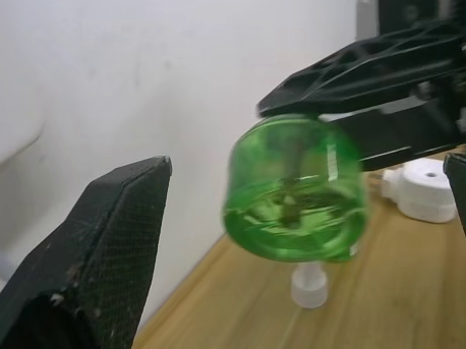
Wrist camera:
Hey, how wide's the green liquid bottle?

0.042 m.

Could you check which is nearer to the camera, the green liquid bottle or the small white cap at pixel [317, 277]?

The green liquid bottle.

